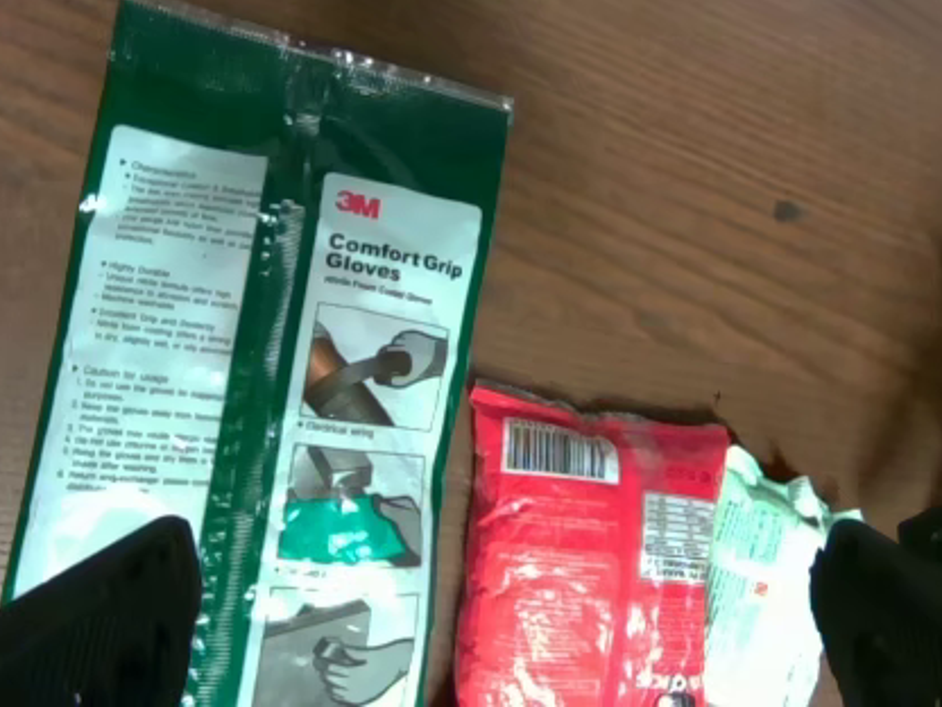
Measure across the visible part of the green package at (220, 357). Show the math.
Real size ≈ 13.3 cm
Edge pixels: (60, 326), (458, 403)
Apparent size = √((458 - 60)² + (403 - 326)²) = 405 px
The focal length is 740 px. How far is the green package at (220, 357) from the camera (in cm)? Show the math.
Distance from the camera = focal length × real size / apparent size = 740 × 13.3 / 405 = 24.3 cm
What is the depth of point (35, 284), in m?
0.23
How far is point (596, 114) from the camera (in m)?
0.32
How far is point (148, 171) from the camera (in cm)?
23.9
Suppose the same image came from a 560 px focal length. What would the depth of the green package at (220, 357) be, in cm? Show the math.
Distance from the camera = focal length × real size / apparent size = 560 × 13.3 / 405 = 18.4 cm
